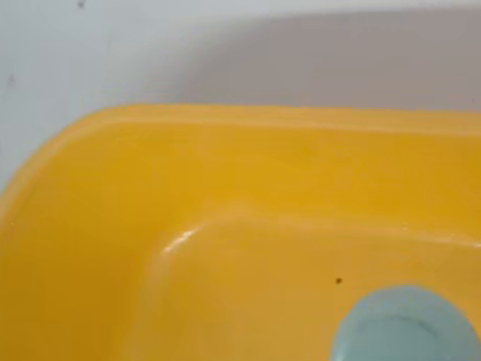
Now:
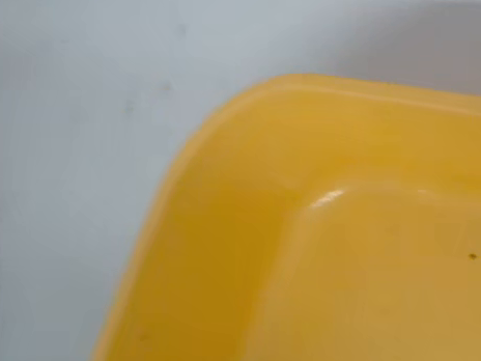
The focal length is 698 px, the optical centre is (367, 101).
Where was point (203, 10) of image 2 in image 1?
[39, 59]
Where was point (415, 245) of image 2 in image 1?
[272, 280]
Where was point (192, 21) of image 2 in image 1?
[27, 71]
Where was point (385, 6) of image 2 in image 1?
[229, 32]
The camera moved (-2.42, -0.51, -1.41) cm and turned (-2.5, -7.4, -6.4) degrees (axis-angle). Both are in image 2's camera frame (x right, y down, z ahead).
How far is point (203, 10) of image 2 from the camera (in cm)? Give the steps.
Same point in image 1: (39, 59)
Lens distortion: small, but non-square pixels can throw off triangulation
Depth ~ 36.0 cm
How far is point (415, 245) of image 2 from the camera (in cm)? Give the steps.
Same point in image 1: (272, 280)
Lens distortion: small, but non-square pixels can throw off triangulation
Depth ~ 25.2 cm
